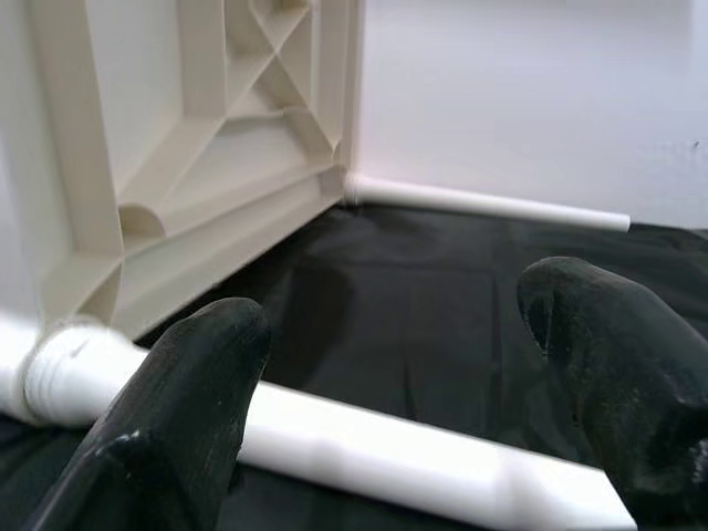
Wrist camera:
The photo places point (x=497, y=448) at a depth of 7 inches.
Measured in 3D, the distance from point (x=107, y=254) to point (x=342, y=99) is 15 inches.
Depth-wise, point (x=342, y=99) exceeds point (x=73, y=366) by 14 inches.
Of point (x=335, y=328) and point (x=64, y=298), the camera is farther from point (x=335, y=328).
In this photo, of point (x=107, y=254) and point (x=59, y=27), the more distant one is point (x=107, y=254).
